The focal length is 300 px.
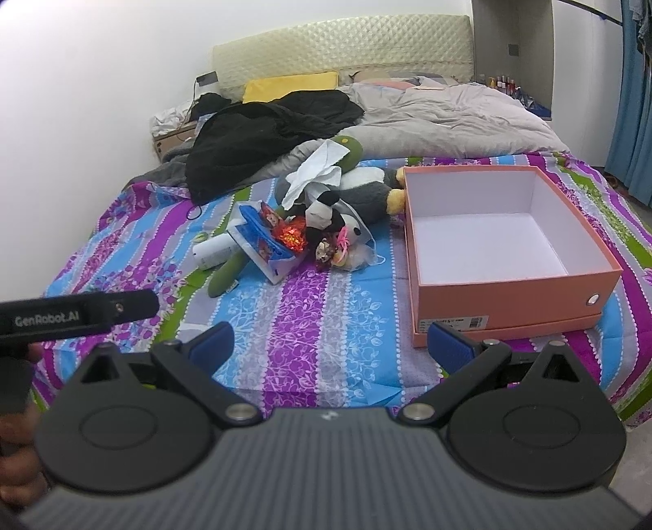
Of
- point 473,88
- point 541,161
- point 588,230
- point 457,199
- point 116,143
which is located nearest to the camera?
point 588,230

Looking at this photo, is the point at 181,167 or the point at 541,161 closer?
the point at 541,161

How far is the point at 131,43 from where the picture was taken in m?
1.320

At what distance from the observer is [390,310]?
457 mm

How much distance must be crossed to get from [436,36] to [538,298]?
202.3 cm

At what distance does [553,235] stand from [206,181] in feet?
2.928

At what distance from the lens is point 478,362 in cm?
7.4

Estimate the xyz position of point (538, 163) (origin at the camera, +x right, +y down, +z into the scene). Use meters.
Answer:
(0.642, -0.277, 0.751)

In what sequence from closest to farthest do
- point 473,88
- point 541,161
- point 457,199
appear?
point 457,199 → point 541,161 → point 473,88

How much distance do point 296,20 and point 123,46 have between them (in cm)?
120.3

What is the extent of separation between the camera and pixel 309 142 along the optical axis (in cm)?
83.6

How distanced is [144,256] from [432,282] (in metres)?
0.694

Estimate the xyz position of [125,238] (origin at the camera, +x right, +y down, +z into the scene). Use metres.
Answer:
(-0.629, -0.044, 0.769)

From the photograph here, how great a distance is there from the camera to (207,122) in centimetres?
91.9

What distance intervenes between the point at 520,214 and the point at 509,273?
206 mm

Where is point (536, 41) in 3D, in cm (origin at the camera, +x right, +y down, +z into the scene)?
(137.0, -141.0, 128.6)

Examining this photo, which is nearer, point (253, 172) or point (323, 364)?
point (323, 364)

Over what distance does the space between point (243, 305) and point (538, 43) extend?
225.6 cm

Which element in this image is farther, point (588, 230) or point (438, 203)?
point (438, 203)

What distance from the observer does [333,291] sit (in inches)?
19.96

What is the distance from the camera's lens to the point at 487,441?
43mm

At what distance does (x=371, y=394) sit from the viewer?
0.358 metres

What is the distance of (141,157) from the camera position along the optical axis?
1665mm
